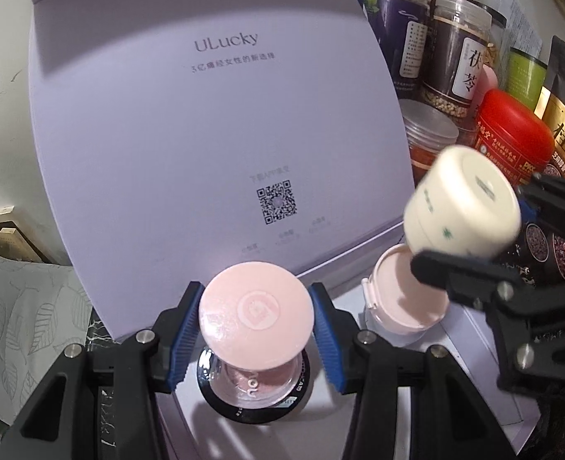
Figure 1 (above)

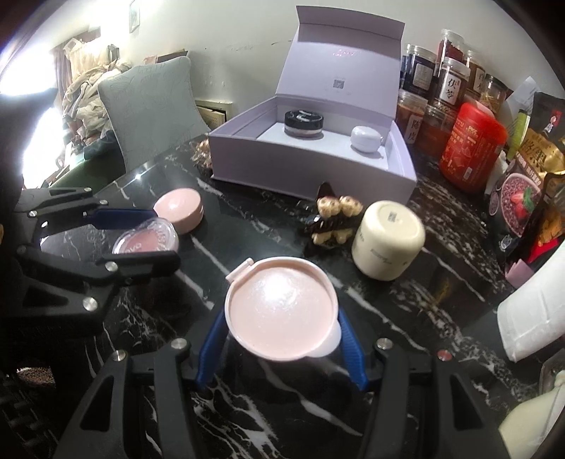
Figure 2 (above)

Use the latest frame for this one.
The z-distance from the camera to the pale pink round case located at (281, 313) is 4.1 inches.
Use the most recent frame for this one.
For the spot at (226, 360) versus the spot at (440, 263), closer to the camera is the spot at (226, 360).
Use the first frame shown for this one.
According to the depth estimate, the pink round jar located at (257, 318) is 3.8 inches from the camera.
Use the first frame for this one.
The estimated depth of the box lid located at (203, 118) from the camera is 4.2 inches.
